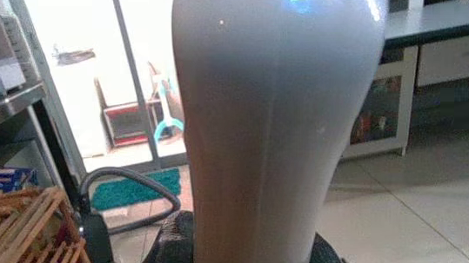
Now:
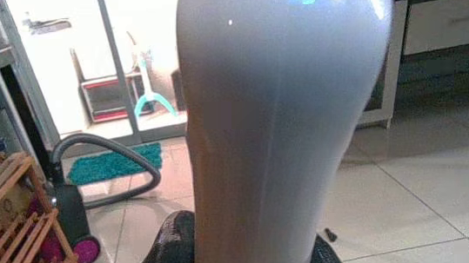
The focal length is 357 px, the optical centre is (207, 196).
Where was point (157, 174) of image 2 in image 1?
[175, 201]
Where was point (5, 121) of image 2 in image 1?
[35, 150]
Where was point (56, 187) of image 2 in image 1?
[83, 216]
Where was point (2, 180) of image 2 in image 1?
[38, 216]
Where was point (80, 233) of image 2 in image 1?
[104, 260]
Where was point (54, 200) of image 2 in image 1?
[81, 228]
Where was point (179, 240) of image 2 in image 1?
on the gripper
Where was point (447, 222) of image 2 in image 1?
[463, 254]
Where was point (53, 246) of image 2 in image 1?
out of view
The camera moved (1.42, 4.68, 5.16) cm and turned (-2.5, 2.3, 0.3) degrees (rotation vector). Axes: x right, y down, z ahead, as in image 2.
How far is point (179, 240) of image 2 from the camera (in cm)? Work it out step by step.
Same point in image 1: it moves with the camera, so can't triangulate
Depth ≈ 7.1 cm
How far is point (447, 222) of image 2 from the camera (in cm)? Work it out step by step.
Same point in image 1: (463, 254)
Lens distortion: small
With the camera's turn undone = (463, 254) rotated by (2.5, -2.3, -0.3) degrees = (441, 236)
Disparity in y = 236 − 222 = 14 px
Pixels from centre = 236 − 196 = 40 px
Depth = (focal length × move down − pixels from centre × move ahead) ÷ disparity = (357 × 4.68 − 40 × 5.16) ÷ 14 = (1670.76 − 206.4) ÷ 14 = 1464.36 ÷ 14 = 104.6 cm
